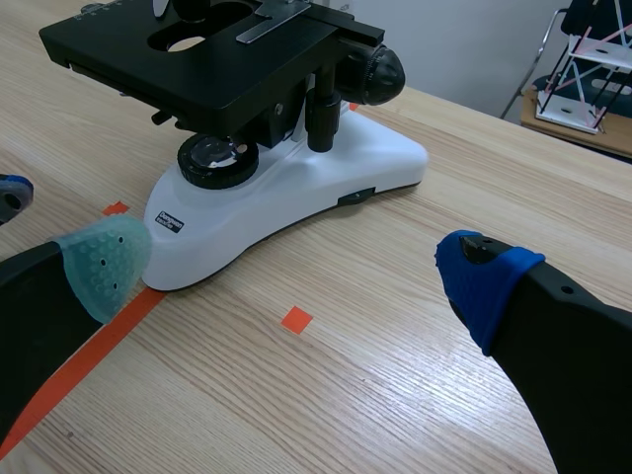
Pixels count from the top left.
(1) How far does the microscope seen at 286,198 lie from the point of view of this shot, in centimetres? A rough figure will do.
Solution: About 33 cm from the camera.
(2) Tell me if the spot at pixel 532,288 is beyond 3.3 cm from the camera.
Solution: yes
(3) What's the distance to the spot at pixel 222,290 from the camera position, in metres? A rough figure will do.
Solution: 0.33 m.
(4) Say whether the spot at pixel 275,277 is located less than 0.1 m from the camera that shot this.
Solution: no
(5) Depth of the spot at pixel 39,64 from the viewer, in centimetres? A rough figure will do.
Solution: The depth is 54 cm.
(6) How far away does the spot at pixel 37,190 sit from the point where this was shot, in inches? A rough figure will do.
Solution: The depth is 15 in.
